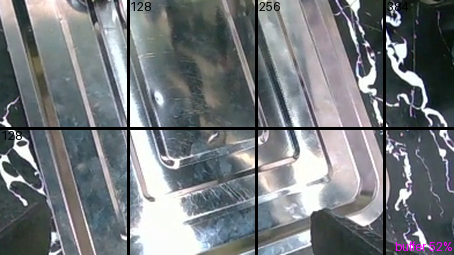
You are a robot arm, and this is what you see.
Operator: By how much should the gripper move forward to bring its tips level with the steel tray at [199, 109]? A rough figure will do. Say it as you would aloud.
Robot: Seven inches
